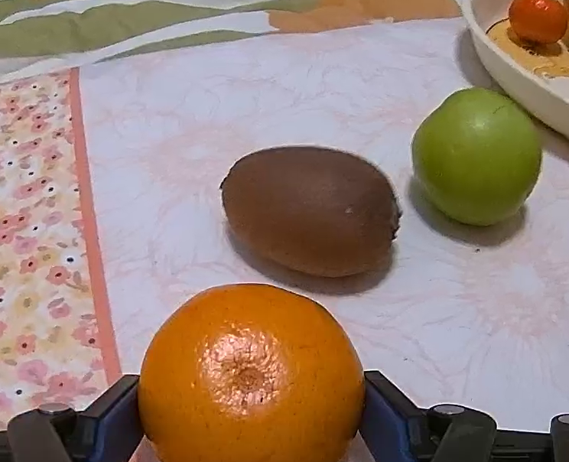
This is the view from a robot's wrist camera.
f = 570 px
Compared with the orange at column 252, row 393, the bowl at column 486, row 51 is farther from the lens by 15.4 cm.
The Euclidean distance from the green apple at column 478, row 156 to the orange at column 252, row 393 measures 12.9 cm.
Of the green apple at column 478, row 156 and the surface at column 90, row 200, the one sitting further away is the surface at column 90, row 200.
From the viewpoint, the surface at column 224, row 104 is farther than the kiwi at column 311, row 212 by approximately 9.1 cm.
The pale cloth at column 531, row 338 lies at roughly 19.4 cm from the camera.
